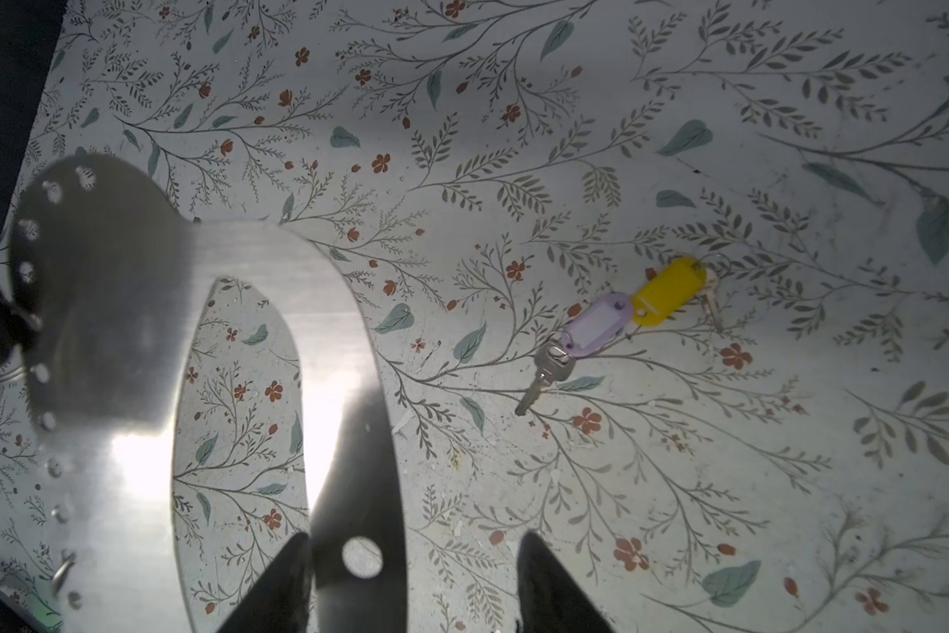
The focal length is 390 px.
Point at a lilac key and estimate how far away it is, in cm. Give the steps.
Position in the image: (597, 325)
Edge pixels: (567, 351), (629, 297)
Size in the image = sqrt((629 - 567)^2 + (351 - 297)^2) = 82 px
Actual size: about 5.0 cm
Depth = focal length * actual size / size in the image = 390 * 5.0 / 82 = 23.8 cm
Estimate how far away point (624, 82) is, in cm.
26.7
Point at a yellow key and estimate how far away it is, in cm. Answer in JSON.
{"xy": [673, 287], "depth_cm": 23.8}
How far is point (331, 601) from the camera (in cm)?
7.6
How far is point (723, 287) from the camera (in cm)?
23.5
